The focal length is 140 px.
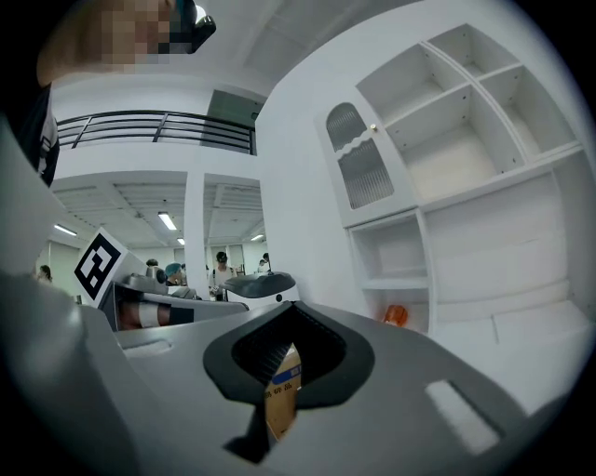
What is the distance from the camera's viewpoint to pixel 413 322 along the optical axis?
1.554ft

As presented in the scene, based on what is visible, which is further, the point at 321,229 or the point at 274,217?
the point at 274,217

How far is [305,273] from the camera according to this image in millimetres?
1157

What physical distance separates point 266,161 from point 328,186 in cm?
118.5

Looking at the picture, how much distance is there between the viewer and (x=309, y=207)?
1090 millimetres

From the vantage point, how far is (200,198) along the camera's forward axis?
1.406 meters

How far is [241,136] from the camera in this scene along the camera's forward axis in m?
2.120

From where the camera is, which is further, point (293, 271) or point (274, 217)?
point (274, 217)

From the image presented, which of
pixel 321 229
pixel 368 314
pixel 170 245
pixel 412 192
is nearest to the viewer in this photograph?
pixel 412 192

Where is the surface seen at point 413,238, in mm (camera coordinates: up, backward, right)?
(-8, -541, 530)

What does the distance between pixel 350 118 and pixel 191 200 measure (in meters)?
1.660

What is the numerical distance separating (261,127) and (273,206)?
145.1cm

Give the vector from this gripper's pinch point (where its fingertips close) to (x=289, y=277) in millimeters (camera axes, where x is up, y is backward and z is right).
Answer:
(-264, -961, -56)

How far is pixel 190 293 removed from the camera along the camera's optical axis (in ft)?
2.514

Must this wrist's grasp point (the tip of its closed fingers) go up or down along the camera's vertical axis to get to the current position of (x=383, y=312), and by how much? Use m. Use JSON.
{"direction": "down", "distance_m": 0.337}

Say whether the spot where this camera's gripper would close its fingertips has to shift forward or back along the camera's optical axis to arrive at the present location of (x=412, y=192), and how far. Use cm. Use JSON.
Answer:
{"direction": "forward", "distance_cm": 24.6}

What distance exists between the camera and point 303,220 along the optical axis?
1.162m

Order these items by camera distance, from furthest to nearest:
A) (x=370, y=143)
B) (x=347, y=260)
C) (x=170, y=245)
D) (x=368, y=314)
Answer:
1. (x=170, y=245)
2. (x=347, y=260)
3. (x=368, y=314)
4. (x=370, y=143)

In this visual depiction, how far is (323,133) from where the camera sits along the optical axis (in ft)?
1.999

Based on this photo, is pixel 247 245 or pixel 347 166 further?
pixel 247 245

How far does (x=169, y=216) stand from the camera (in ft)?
7.040

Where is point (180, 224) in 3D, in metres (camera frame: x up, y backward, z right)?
(0.343, -3.281, -3.275)

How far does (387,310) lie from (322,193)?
2.685 feet

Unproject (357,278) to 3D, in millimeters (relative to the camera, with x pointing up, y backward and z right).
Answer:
(-171, -541, 245)

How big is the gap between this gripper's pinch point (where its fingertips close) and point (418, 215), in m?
0.473

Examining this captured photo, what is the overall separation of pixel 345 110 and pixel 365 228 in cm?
54.9

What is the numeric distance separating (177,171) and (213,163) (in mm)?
469
